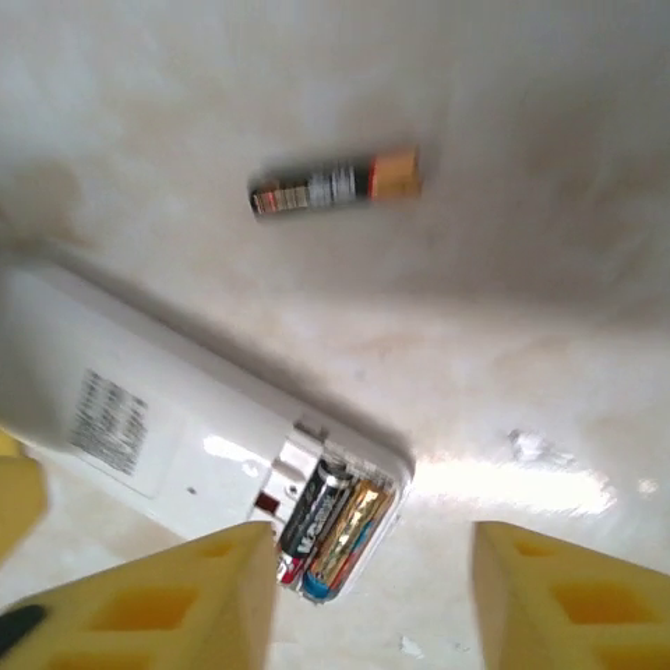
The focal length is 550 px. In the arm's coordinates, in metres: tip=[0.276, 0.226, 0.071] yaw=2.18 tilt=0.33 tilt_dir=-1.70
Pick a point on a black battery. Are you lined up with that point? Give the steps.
Black battery: at (330, 485)
Spot straight below the gripper: (428, 418)
Offset right in the image ≈ -0.024 m
Offset up in the image ≈ -0.016 m
Image right, in the arm's axes = (cos(yaw), sin(yaw)) = (cos(2.18), sin(2.18)) = (-0.572, 0.820)
Image up, in the arm's axes = (-sin(yaw), cos(yaw)) = (-0.820, -0.572)
Move = offset right × image right + offset up × image up = -0.024 × (-0.572, 0.820) + (-0.016) × (-0.820, -0.572) = (0.027, -0.011) m
Target = tip + move = (0.276, 0.226) + (0.027, -0.011) = (0.303, 0.215) m
Distance to move = √(0.027² + (-0.011)²) = 0.029 m
Lined up (within 0.02 m)? 0.029 ≥ 0.02, so no
